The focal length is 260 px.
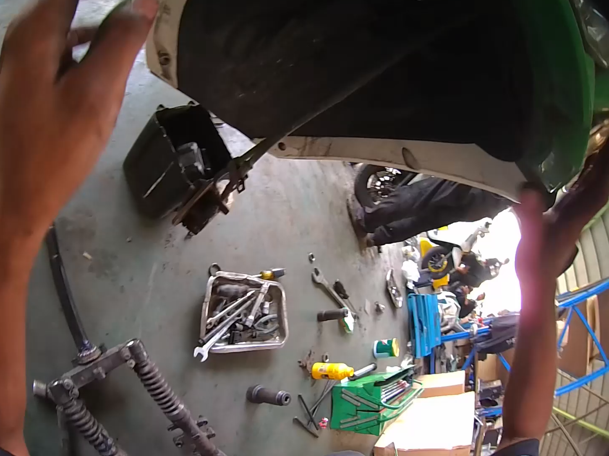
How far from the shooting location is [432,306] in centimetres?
225.6

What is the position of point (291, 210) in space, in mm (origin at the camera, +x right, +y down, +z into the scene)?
(-53, -68, 1033)

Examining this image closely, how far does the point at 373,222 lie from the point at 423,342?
1.223 meters

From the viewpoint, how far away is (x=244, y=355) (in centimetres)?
63.4

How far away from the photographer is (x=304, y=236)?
3.468 feet

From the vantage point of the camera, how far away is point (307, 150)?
0.451 metres

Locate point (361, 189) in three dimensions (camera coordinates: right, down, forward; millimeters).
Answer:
(359, -240, 1586)

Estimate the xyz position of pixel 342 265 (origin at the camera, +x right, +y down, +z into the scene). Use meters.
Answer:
(0.189, 0.185, 1.263)

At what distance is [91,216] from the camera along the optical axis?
0.404 m

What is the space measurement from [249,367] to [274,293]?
249mm

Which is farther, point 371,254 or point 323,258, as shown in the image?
point 371,254

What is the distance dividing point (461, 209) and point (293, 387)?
120.9 centimetres

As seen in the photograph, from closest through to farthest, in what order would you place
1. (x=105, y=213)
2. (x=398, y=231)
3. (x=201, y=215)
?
(x=201, y=215), (x=105, y=213), (x=398, y=231)

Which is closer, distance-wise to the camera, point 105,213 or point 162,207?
point 105,213

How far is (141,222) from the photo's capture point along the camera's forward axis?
1.688 ft

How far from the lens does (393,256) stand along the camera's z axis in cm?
209.2

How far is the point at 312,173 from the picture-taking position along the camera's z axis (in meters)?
1.286

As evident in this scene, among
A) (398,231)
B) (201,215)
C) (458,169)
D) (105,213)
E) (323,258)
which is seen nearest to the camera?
(458,169)

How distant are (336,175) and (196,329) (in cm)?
122.5

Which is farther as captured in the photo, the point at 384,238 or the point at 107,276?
the point at 384,238

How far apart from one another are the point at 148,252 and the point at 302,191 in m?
0.758

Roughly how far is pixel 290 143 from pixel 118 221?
0.409 metres

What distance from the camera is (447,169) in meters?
0.278
